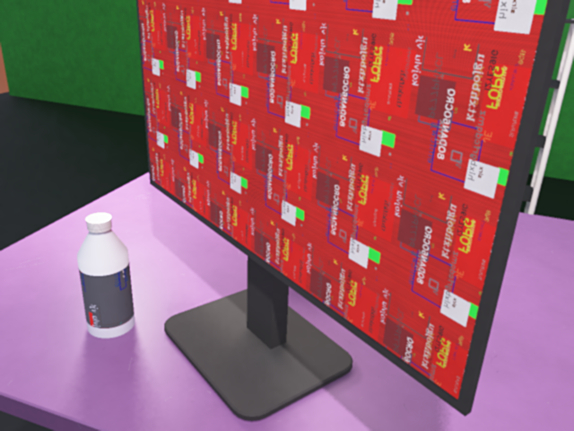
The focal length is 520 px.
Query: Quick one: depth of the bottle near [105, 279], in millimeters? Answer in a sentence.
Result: The bottle near [105, 279] sits about 649 mm away.
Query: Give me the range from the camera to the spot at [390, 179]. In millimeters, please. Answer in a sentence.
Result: The depth is 417 mm.
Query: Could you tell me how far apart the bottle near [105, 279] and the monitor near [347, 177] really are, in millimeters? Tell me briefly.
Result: Around 357 mm.
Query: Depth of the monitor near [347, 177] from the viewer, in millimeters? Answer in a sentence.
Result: It's about 458 mm away.
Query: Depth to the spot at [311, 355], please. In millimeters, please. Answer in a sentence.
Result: It's about 653 mm away.
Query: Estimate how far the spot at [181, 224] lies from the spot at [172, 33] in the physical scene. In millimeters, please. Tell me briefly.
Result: Roughly 428 mm.
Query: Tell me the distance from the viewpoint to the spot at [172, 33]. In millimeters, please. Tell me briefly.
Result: Maybe 661 mm.
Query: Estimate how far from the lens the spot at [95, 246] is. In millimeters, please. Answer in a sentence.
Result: It's about 640 mm away.
